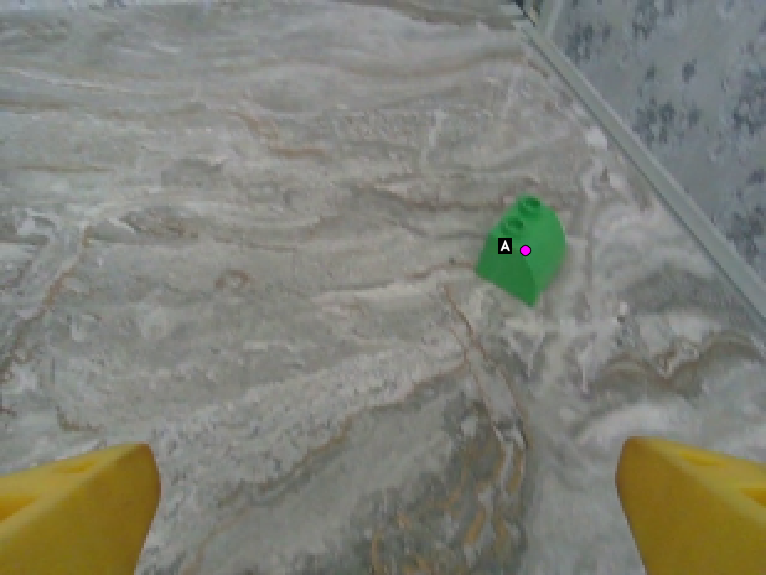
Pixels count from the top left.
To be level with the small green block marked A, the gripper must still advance 4.4 inches.
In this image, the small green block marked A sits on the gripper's right.
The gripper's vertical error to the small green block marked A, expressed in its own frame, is 0.1 inches up.
